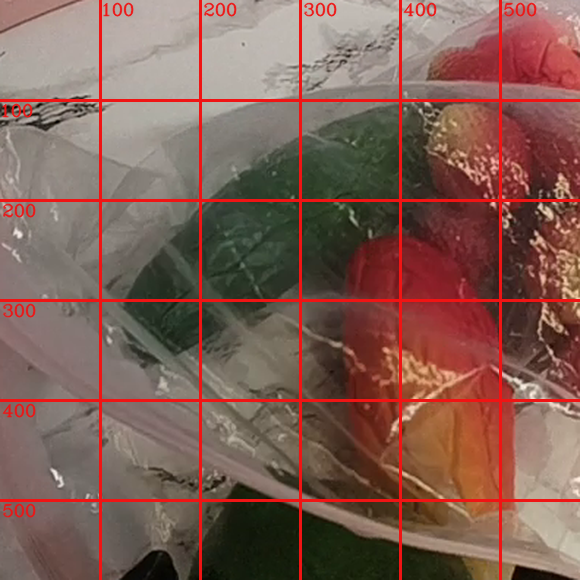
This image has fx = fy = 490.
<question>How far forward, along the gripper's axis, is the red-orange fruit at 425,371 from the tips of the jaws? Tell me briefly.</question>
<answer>Approximately 2.0in.</answer>
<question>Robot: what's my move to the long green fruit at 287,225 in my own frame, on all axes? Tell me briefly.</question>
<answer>Estimate: 0.6in left, 2.2in up and 2.9in forward.</answer>
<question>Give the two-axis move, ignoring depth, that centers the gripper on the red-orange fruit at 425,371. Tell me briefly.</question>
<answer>0.9in right and 0.8in up in the gripper's frame.</answer>
